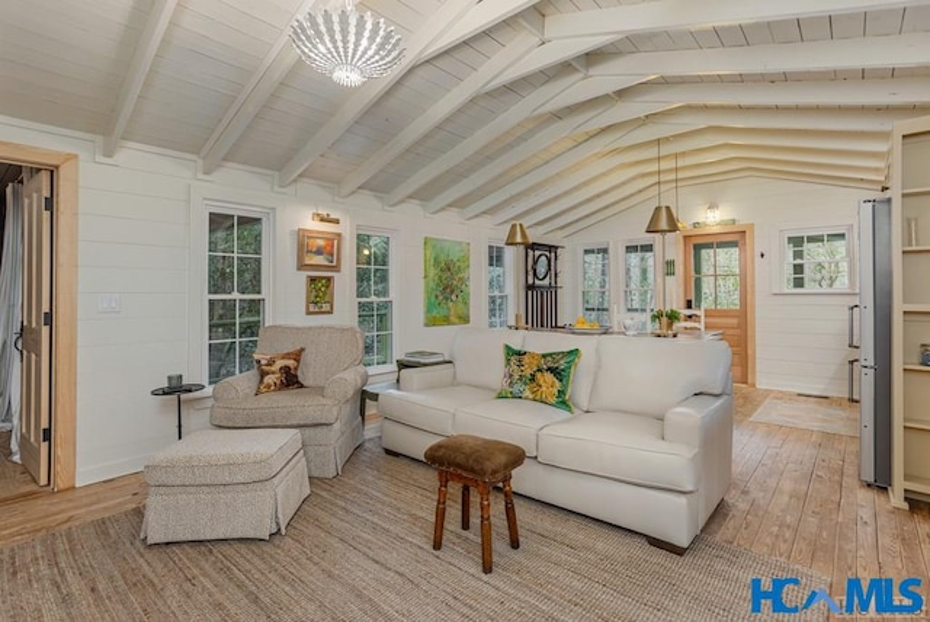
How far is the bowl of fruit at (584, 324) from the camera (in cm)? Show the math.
Opposite edges: (564, 326), (610, 329)
Actual span ≈ 40.2 cm
Span in pixels = √((610 - 564)² + (329 - 326)²) = 46 px
Focal length ≈ 460 px
Distance from the camera = focal length · actual span / span in pixels = 460 · 40.2 / 46 = 402.0 cm
